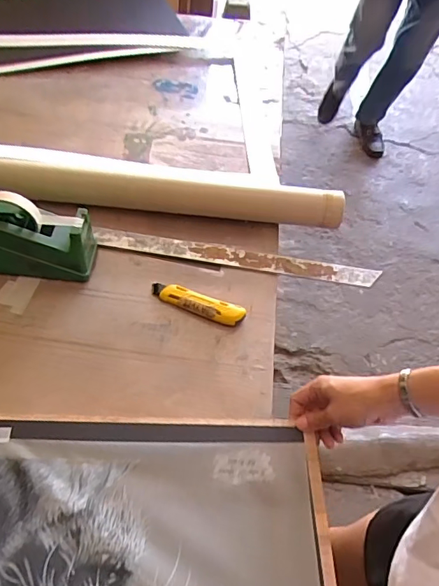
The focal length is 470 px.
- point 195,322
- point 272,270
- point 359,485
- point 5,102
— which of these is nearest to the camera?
point 195,322

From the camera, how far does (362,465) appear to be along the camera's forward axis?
1.359 meters

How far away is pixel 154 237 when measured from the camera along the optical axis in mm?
784

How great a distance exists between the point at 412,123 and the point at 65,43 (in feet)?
6.610

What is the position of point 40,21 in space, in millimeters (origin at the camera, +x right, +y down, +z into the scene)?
(-475, -718, 1249)

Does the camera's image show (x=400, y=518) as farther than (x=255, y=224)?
No

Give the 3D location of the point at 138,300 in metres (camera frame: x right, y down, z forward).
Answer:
(-0.122, 0.012, 0.706)

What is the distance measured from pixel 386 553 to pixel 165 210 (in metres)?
0.597

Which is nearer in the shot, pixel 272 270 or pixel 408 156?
pixel 272 270

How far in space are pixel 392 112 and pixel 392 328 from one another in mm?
1338

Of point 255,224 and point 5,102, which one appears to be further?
point 5,102

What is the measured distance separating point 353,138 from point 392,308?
98.7cm

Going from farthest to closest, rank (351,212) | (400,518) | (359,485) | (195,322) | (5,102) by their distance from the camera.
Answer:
(351,212)
(359,485)
(5,102)
(195,322)
(400,518)

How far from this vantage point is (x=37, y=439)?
1.828 feet

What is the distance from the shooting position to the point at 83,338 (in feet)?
2.184

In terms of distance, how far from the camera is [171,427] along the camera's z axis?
22.90 inches

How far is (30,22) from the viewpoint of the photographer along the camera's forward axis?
1.256m

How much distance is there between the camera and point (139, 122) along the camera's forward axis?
971 millimetres

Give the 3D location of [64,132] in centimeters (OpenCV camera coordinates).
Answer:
(-31.5, -32.5, 95.0)

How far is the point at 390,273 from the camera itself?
1868 mm

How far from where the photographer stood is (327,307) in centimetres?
175.7

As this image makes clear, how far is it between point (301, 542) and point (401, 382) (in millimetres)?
208

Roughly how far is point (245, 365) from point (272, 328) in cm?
7.8
